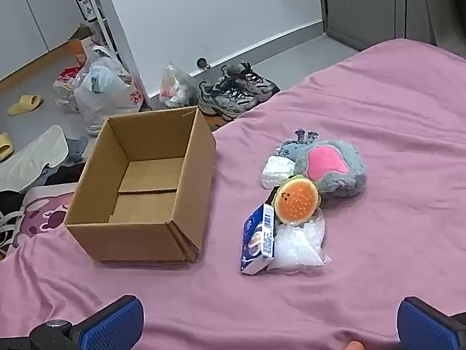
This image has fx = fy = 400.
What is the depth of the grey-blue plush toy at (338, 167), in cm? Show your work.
Physical span: about 8.9 cm
Edges: (294, 171), (364, 166)
Span in the image = sqrt((364 - 294)^2 + (171 - 166)^2) = 70 px
Distance from the camera = focal length * physical span / span in the image = 400 * 8.9 / 70 = 50.9 cm
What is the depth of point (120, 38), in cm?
137.0
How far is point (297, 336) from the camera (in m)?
0.381
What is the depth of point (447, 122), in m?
0.568
